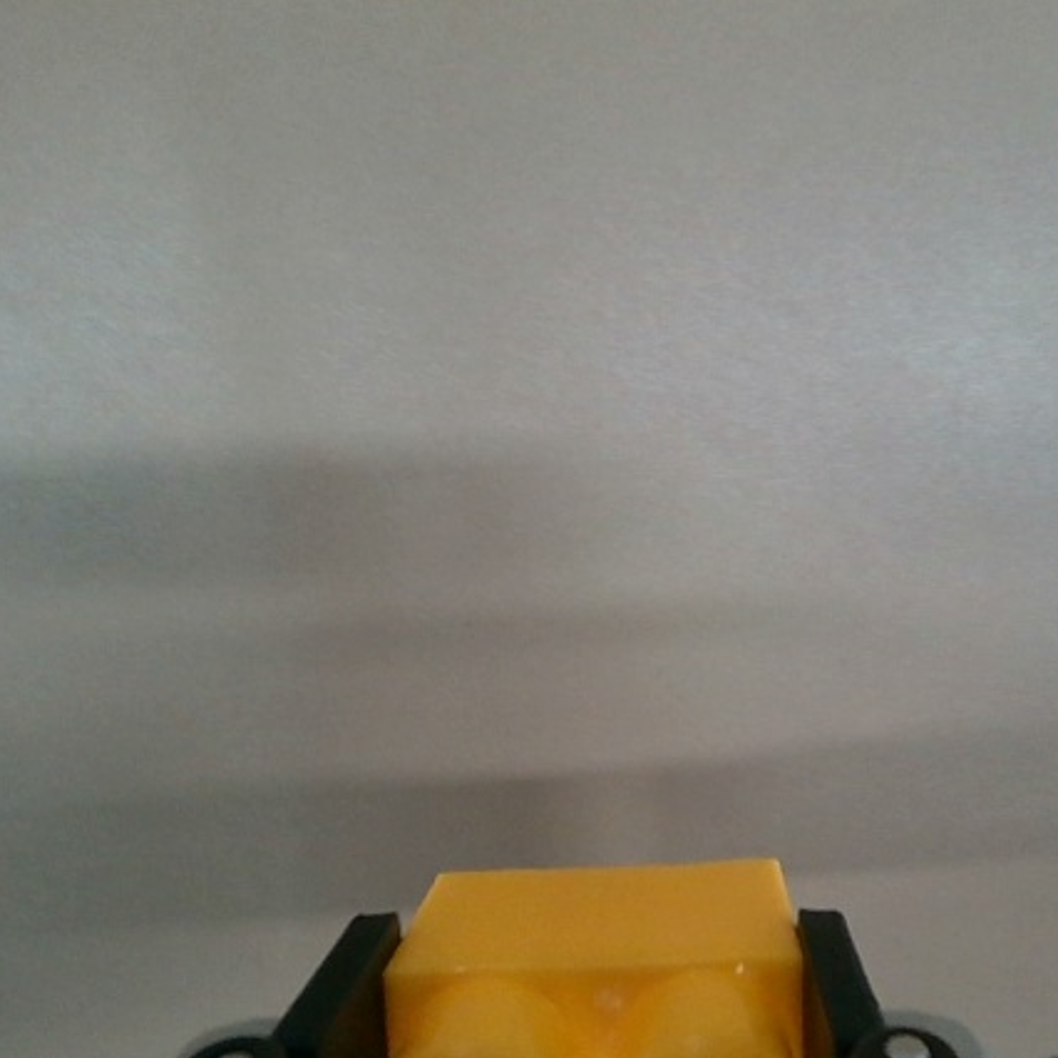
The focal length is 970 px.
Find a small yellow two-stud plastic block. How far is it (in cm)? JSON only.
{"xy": [584, 1012], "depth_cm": 14.1}
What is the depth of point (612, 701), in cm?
24.3
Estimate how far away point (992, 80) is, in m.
0.227
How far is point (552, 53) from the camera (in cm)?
21.6
